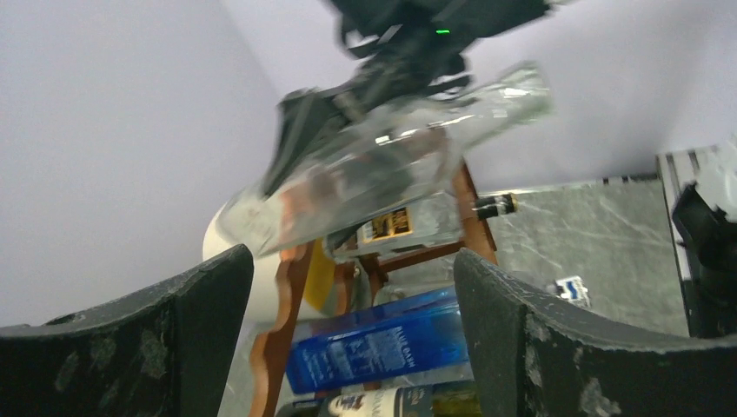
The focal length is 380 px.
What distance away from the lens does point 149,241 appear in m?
0.624

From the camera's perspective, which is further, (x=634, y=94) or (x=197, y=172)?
(x=197, y=172)

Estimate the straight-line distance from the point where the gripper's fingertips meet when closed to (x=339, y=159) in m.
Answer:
0.095

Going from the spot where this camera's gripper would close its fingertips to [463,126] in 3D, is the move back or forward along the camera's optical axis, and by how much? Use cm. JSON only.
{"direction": "forward", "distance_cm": 5.7}

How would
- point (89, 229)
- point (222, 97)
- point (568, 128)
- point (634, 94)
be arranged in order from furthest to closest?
point (222, 97) > point (568, 128) > point (634, 94) > point (89, 229)

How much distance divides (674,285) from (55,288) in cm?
83.2

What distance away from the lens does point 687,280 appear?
47.2cm

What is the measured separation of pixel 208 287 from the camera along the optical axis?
10.7 centimetres

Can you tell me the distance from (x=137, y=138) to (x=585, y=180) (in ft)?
2.684

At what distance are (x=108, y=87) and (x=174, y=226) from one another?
0.799 ft

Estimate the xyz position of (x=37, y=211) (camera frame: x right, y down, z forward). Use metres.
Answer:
(-0.452, 0.001, 0.508)

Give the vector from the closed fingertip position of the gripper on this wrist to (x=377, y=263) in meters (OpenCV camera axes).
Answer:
(0.025, 0.079, 0.536)

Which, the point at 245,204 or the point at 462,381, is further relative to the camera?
the point at 462,381

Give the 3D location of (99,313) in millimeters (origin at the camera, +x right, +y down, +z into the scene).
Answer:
(-59, 22, 82)

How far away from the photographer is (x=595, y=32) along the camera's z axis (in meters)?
0.565

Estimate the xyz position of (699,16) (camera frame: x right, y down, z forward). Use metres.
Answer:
(0.456, -0.267, 0.511)

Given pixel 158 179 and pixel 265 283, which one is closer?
pixel 265 283

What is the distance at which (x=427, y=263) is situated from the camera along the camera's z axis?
2.281ft

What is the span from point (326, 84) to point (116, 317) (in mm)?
792

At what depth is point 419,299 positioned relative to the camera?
394mm

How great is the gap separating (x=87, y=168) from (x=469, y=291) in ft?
2.078

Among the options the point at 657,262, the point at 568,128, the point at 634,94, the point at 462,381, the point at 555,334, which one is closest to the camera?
the point at 555,334

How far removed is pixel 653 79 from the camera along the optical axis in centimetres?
57.8

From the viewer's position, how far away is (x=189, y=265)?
0.679 m

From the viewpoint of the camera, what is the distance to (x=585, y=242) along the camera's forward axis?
581 millimetres

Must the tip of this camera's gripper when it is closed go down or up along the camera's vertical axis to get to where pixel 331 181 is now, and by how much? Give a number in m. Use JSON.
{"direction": "up", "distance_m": 0.036}

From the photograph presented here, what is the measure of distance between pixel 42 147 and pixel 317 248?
1.329 ft
